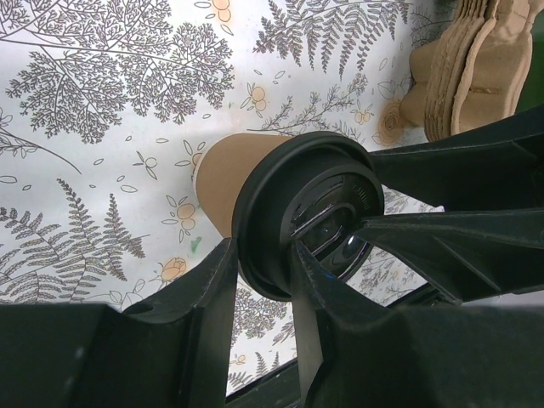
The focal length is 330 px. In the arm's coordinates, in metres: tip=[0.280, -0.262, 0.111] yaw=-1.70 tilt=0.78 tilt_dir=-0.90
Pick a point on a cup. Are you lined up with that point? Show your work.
Cup: at (223, 179)
Going straight down, the gripper lands at: (262, 247)
Error right in the picture ≈ 0.003 m
Error up in the picture ≈ 0.021 m
Picture right, in the arm's axes = (cos(yaw), sin(yaw)) = (cos(-1.70), sin(-1.70)) = (-0.129, -0.992)
Picture up, in the arm's axes = (-sin(yaw), cos(yaw)) = (0.992, -0.129)
Move = error right * picture right + error up * picture up = 0.003 * (-0.129, -0.992) + 0.021 * (0.992, -0.129) = (0.020, -0.006) m
Goal = tip + move = (0.280, -0.262) + (0.020, -0.006) = (0.300, -0.268) m
Distance to move = sqrt(0.020^2 + (-0.006)^2) = 0.021 m
Lined up (within 0.02 m)? 0.021 >= 0.02, so no
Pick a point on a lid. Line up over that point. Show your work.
Lid: at (297, 204)
Going straight down, the gripper lands at: (262, 247)
Error right in the picture ≈ 0.009 m
Error up in the picture ≈ 0.021 m
Picture right, in the arm's axes = (cos(yaw), sin(yaw)) = (cos(-1.70), sin(-1.70)) = (-0.129, -0.992)
Picture up, in the arm's axes = (-sin(yaw), cos(yaw)) = (0.992, -0.129)
Move = error right * picture right + error up * picture up = 0.009 * (-0.129, -0.992) + 0.021 * (0.992, -0.129) = (0.020, -0.012) m
Goal = tip + move = (0.280, -0.262) + (0.020, -0.012) = (0.300, -0.274) m
Distance to move = sqrt(0.020^2 + (-0.012)^2) = 0.023 m
Lined up before moving (within 0.02 m)? 0.023 >= 0.02, so no
